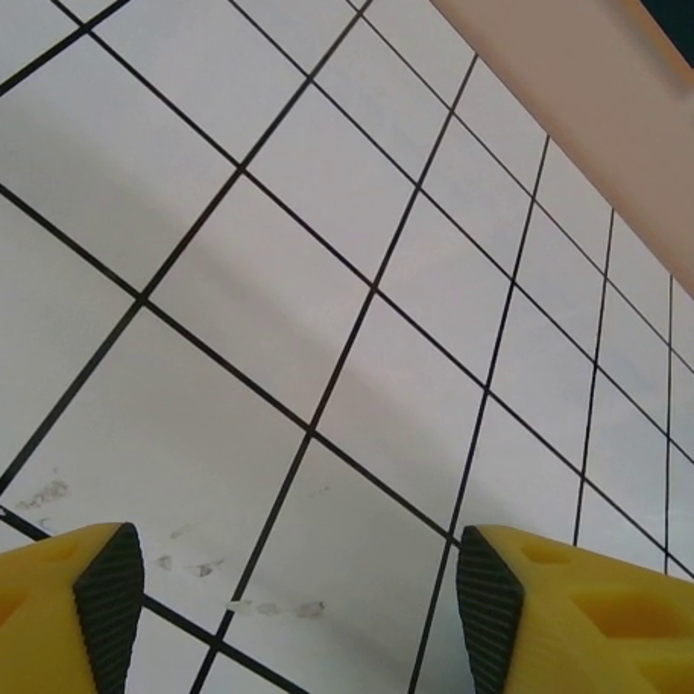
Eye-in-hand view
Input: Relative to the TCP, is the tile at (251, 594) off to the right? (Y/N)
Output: N
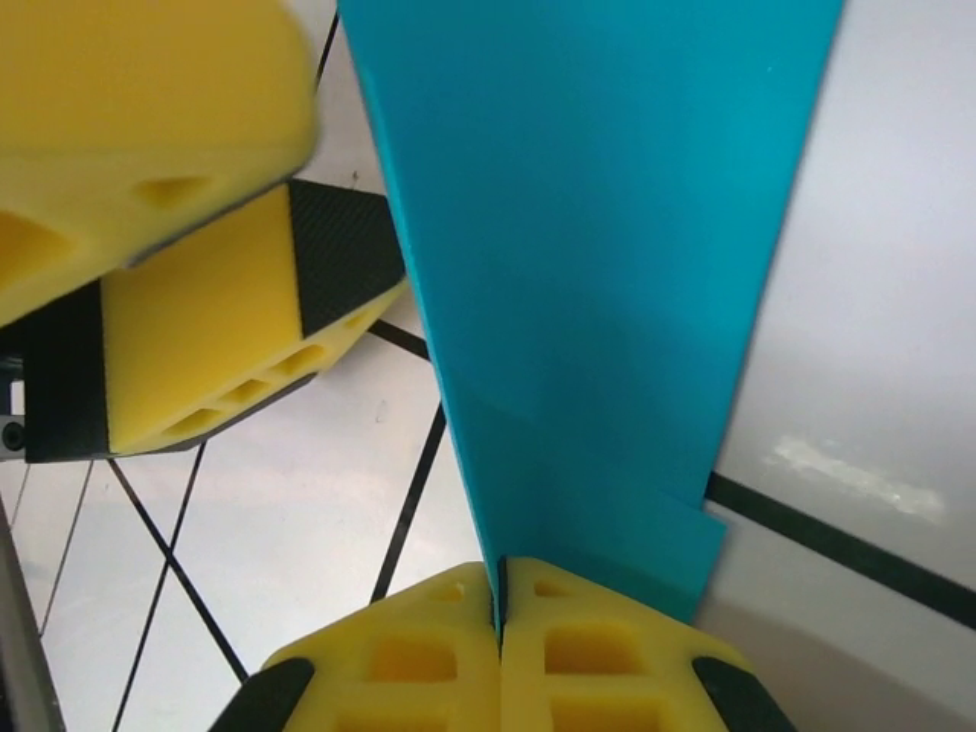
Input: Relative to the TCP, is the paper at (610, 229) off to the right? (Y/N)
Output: Y
